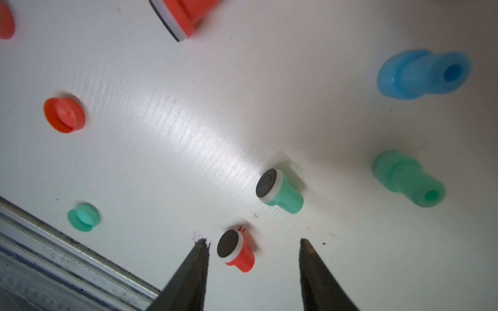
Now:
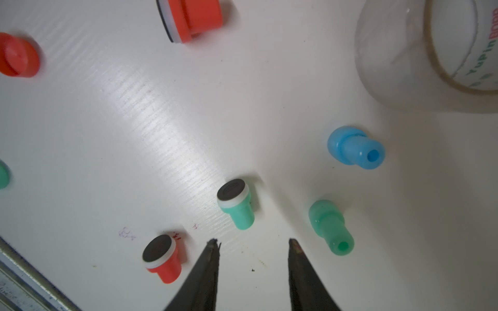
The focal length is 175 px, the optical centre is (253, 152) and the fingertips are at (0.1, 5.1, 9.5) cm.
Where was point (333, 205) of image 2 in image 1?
[402, 153]
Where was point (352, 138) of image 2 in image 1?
[412, 63]
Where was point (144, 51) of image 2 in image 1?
[157, 63]
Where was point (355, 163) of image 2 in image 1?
[424, 92]
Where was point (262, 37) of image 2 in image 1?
out of view
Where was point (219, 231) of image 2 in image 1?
[278, 214]
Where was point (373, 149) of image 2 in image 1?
[451, 64]
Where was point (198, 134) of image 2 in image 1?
[231, 126]
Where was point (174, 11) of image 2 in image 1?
[170, 5]
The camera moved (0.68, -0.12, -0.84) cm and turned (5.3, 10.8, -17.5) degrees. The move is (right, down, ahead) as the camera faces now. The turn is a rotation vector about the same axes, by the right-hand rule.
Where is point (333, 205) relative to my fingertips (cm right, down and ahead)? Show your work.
In image 1: (402, 153)
Lens distortion: small
Corrected for the turn = (402, 153) rotated by (-5.3, -10.8, 17.5) degrees = (346, 203)
Parallax in x = 346 − 333 = 13 px
Pixels from centre = 346 − 253 = 93 px
Depth = (focal length × move right − pixels from centre × move ahead) ÷ parallax = (175 × 0.68 − 93 × (-0.84)) ÷ 13 = (119 − (-78.12)) ÷ 13 = 197.12 ÷ 13 = 15.2 cm
Right of the camera ≈ 7.0 cm
Down from the camera ≈ 4.4 cm
From the fingertips = (right, down, depth) − fingertips = (7.0, 4.4, 15.2) − (0.1, 5.1, 9.5) = (6.9, -0.7, 5.7) cm
Between the fingers? no
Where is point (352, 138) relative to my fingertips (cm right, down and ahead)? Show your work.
In image 1: (412, 63)
Lens distortion: small
Corrected for the turn = (412, 63) rotated by (-5.3, -10.8, 17.5) degrees = (370, 131)
Parallax in x = 370 − 352 = 18 px
Pixels from centre = 370 − 253 = 117 px
Depth = (focal length × move right − pixels from centre × move ahead) ÷ parallax = (175 × 0.68 − 117 × (-0.84)) ÷ 18 = (119 − (-98.28)) ÷ 18 = 217.28 ÷ 18 = 12.1 cm
Right of the camera = (x − centre x) × depth ÷ focal length = (352 − 253) × 12.1 ÷ 175 = 6.8 cm
Down from the camera = (y − centre y) × depth ÷ focal length = (138 − 152) × 12.1 ÷ 175 = -1.0 cm
From the fingertips = (right, down, depth) − fingertips = (6.8, -1.0, 12.1) − (0.1, 5.1, 9.5) = (6.7, -6.1, 2.6) cm
Between the fingers? no
